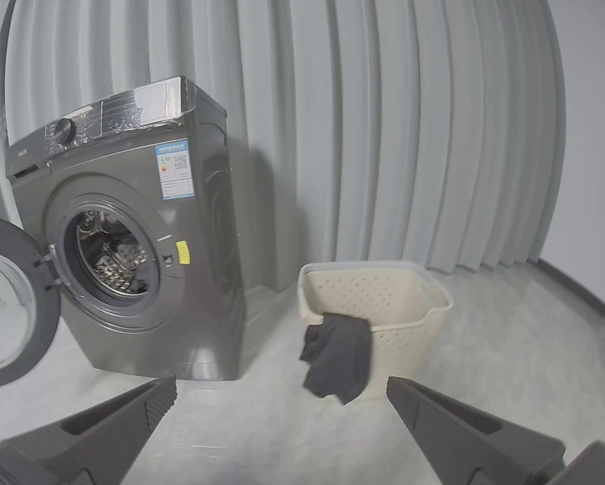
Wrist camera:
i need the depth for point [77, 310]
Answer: around 48.4 cm
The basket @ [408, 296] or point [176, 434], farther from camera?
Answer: the basket @ [408, 296]
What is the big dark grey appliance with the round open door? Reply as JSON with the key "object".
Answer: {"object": "washing machine"}
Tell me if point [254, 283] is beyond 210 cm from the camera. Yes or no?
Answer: no
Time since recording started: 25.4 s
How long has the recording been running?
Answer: The recording has been running for 25.4 s.
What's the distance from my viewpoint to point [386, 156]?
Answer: around 102.3 cm
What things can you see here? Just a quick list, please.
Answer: Washing machine, basket, dark fabric, curtain, gripper fingers
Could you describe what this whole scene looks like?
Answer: A dark grey front-loading washing machine stands on the left with its round door open, in front of a pale pleated curtain. To its right, a cream laundry basket sits on the light floor with a dark piece of fabric draped over its rim. Two dark gripper fingers reach in from the bottom corners.
